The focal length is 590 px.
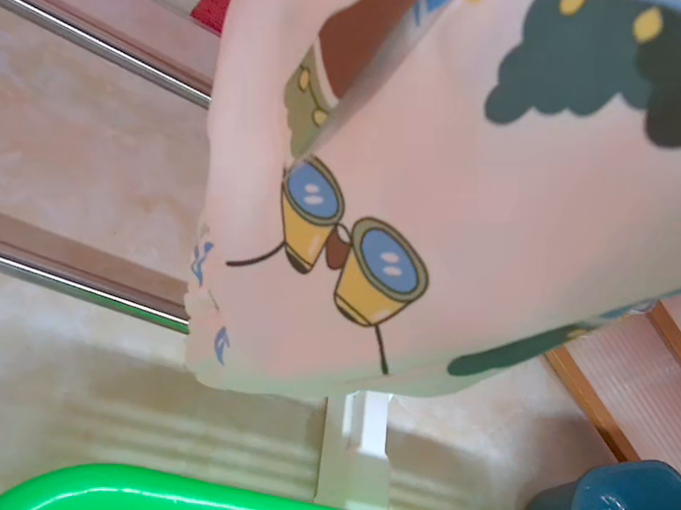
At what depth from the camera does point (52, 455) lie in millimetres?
315

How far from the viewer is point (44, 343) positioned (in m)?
0.338

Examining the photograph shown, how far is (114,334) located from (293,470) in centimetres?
14.1

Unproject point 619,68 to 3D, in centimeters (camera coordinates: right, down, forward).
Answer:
(4.4, -2.7, 9.9)

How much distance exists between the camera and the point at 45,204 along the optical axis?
37.3 cm

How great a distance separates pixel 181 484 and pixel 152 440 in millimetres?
103

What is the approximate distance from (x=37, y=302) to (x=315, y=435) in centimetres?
19.1

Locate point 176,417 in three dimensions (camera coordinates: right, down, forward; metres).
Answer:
(-0.102, 0.096, 0.356)

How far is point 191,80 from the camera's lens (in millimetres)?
453

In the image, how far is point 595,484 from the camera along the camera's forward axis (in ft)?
1.594

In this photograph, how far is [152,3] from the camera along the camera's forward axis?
479 mm

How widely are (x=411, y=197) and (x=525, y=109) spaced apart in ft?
0.104

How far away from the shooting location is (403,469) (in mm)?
421

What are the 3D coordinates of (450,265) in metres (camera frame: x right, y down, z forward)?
(0.024, 0.003, 0.132)

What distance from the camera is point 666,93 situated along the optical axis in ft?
0.307

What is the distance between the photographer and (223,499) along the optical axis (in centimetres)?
25.7

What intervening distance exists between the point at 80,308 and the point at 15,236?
0.054m

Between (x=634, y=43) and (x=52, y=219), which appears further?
(x=52, y=219)

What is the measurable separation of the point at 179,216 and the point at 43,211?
0.085m
